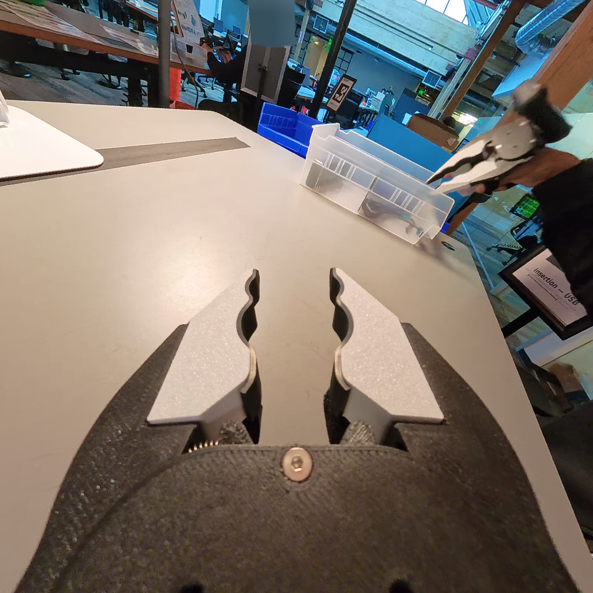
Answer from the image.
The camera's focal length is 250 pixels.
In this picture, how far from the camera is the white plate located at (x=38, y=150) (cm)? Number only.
27.4

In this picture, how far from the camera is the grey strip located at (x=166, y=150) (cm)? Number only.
39.8

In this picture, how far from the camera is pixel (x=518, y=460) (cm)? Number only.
5.4

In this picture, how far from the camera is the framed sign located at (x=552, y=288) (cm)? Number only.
60.0

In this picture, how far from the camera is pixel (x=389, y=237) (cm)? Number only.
47.9

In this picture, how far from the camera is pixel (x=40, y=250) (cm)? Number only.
19.5

